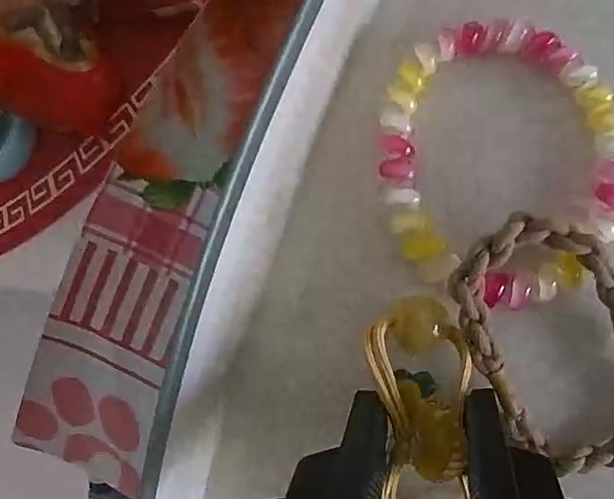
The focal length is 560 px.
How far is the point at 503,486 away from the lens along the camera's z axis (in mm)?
76

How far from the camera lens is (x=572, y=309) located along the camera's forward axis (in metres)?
0.123

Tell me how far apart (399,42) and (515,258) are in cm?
6.6

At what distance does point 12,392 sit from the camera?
1.545 feet

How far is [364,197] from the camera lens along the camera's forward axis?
141 millimetres

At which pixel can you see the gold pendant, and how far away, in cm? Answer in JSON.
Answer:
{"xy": [422, 416], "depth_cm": 11.3}

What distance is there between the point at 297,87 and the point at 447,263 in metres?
0.054

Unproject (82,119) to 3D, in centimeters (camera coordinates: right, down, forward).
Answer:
(-17.1, -9.5, 39.3)

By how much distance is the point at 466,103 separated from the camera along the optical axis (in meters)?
0.135

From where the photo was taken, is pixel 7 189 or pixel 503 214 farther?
pixel 7 189

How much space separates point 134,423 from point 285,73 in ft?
0.350

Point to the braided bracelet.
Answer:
(559, 352)

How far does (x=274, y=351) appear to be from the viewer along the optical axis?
0.143 m

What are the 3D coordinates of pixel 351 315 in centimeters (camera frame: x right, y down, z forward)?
(1.1, 1.6, 13.9)

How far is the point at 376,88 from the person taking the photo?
0.471ft

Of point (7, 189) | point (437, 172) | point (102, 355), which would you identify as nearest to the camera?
point (437, 172)

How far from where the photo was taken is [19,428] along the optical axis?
0.507ft

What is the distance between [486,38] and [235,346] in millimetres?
101

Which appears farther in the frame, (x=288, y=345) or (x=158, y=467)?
(x=288, y=345)
